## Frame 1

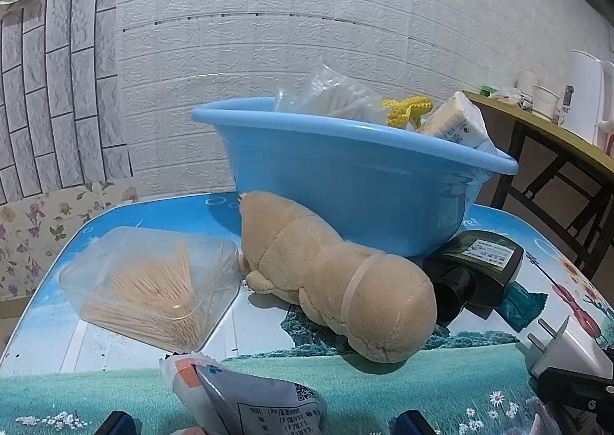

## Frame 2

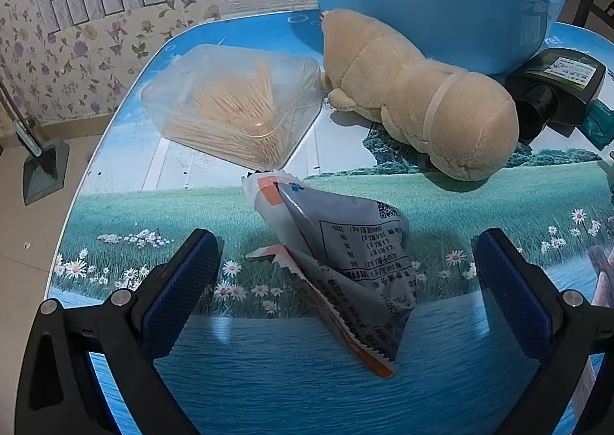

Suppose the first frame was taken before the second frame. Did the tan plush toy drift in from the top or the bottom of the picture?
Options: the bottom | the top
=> the bottom
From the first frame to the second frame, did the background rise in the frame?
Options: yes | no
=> yes
